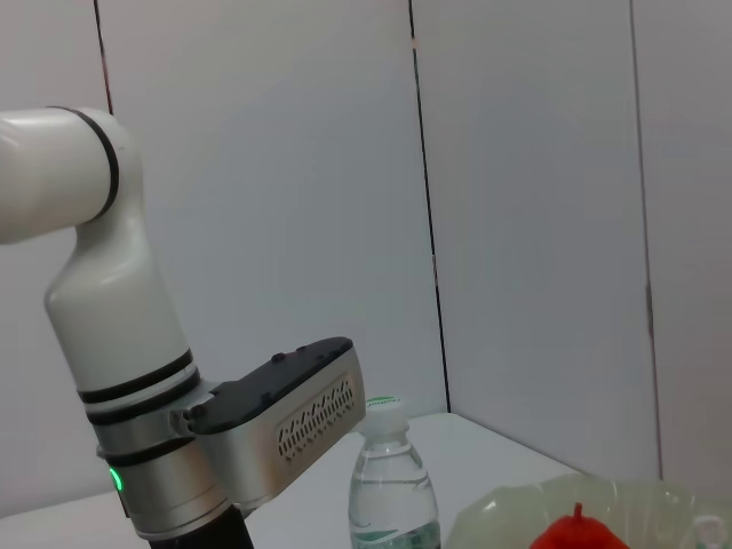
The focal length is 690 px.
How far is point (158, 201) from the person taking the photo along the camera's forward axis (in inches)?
33.60

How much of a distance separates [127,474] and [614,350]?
49.0 centimetres

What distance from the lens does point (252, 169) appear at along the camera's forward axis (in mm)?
891

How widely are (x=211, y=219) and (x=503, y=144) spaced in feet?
1.22

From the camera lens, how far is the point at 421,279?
0.99 meters

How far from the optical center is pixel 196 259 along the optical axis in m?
0.87

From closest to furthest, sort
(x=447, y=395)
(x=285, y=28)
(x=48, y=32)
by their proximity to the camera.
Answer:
(x=48, y=32)
(x=285, y=28)
(x=447, y=395)

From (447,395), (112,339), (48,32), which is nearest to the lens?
(112,339)

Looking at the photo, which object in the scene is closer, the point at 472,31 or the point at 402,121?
the point at 472,31

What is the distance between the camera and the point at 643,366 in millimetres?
646

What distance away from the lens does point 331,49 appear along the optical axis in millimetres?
917

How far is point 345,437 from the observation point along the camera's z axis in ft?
3.07

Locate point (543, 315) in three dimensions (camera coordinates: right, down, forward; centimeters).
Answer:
(19.0, 4.4, 77.4)

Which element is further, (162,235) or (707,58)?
(162,235)

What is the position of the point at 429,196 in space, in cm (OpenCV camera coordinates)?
(7.9, -11.3, 97.8)

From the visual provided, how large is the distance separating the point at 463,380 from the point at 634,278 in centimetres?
37.0

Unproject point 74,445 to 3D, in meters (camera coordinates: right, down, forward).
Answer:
(-0.356, 0.202, 0.834)

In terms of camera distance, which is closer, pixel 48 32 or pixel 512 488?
pixel 512 488

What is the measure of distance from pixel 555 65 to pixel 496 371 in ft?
1.24

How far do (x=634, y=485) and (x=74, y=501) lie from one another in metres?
0.61

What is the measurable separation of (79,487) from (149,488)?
0.58 m

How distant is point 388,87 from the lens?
949 millimetres

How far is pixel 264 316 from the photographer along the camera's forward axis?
0.91m
